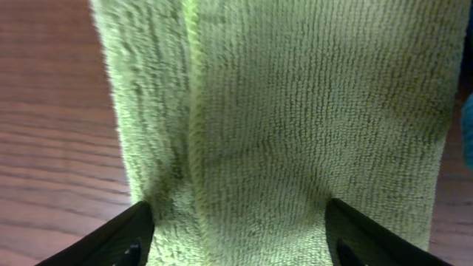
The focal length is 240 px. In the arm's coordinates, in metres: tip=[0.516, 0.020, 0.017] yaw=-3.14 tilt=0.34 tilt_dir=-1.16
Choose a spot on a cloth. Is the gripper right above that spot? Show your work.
Cloth: at (283, 96)
Spot straight below the gripper: (237, 207)
Error right in the image: about 0.019 m
Error up in the image: about 0.049 m
Image right, in the arm's axes = (cos(yaw), sin(yaw)) = (cos(-3.14), sin(-3.14)) = (-1.000, -0.002)
Image up, in the arm's axes = (-sin(yaw), cos(yaw)) = (0.002, -1.000)
Move = error right * image right + error up * image up = 0.019 * (-1.000, -0.002) + 0.049 * (0.002, -1.000) = (-0.019, -0.049) m
Goal = tip + move = (0.516, 0.020) + (-0.019, -0.049) = (0.497, -0.029) m
Length of the move = sqrt((-0.019)^2 + (-0.049)^2) = 0.053 m
Lined up (within 0.02 m)? 0.053 >= 0.02, so no
